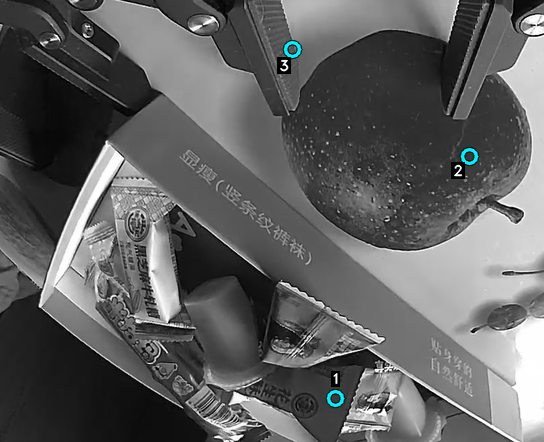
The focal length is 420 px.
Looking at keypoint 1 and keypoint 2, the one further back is keypoint 1.
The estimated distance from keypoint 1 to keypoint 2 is 4.5 in.
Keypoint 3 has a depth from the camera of 4.5 in.
